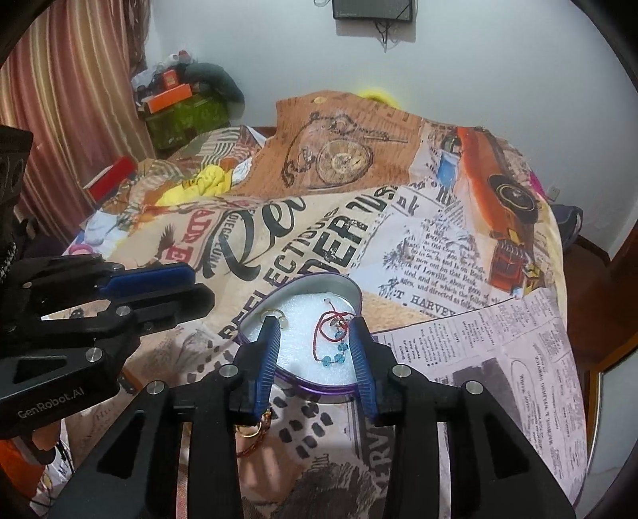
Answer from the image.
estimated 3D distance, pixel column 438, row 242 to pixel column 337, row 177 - 30.9 cm
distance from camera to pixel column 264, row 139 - 88.6 cm
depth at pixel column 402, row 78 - 96.1 cm
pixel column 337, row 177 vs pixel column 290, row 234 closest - Pixel column 290, row 234
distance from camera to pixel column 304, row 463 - 11.9 cm
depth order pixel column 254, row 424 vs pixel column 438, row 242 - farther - Pixel column 438, row 242
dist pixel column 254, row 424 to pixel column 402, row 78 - 144.9 cm
